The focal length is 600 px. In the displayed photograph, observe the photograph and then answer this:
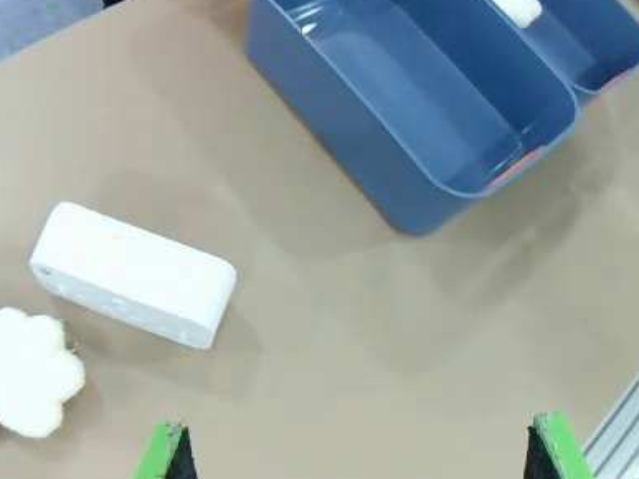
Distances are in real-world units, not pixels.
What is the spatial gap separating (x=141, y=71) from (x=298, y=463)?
36.0cm

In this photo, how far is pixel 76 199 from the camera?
45.4cm

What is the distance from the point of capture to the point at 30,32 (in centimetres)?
154.1

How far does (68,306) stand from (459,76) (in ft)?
1.434

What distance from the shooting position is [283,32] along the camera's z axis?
1.541 ft

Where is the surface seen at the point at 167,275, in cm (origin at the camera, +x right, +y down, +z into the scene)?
(-9.8, 2.2, 37.6)

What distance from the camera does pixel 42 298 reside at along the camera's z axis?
41.7cm

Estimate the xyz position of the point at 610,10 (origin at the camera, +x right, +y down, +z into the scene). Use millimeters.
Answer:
(340, -279, 620)

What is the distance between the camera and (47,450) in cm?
37.6

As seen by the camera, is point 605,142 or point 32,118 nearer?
point 32,118

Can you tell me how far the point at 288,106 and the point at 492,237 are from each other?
0.733 ft

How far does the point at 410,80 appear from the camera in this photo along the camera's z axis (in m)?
0.581

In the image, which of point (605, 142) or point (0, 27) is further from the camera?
point (0, 27)

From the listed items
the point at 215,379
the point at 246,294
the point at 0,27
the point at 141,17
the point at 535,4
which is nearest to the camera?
the point at 215,379

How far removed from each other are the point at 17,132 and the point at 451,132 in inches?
15.72

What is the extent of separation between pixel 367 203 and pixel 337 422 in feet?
0.619

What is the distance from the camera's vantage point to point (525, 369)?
0.494 metres

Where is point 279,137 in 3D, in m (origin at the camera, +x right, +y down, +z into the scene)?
(-0.035, -0.090, 0.522)

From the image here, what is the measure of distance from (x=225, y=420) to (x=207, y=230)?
0.149 m

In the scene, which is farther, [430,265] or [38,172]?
[430,265]

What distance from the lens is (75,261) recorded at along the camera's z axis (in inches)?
14.35

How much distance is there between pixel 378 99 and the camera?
55.9 centimetres

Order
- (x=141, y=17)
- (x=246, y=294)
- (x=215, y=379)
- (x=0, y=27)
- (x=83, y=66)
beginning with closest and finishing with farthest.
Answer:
(x=215, y=379) → (x=246, y=294) → (x=83, y=66) → (x=141, y=17) → (x=0, y=27)
